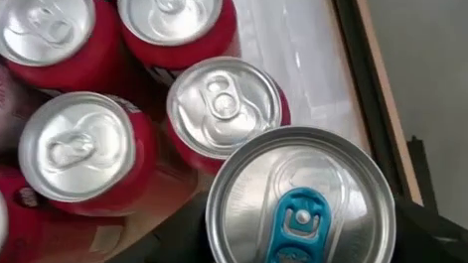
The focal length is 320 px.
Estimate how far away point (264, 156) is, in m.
0.09
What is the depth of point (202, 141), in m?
0.15
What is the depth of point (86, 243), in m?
0.21
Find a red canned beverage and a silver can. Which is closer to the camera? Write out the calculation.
Red canned beverage: at (227, 102), depth: about 15.9 cm
Silver can: at (301, 215), depth: about 8.4 cm
Comparison: 8.4 < 15.9
Answer: silver can
